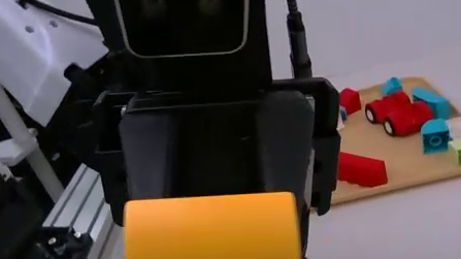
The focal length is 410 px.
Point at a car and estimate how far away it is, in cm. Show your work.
Location: (376, 111)
Endpoints: (366, 117), (408, 96)
Apparent span = √((408 - 366)² + (117 - 96)²) = 47 px
Physical span ≈ 6.7 cm
Distance from the camera = focal length × physical span / apparent span = 410 × 6.7 / 47 = 58.4 cm
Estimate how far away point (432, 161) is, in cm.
50.0
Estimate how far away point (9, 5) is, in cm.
25.6
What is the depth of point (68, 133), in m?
0.26
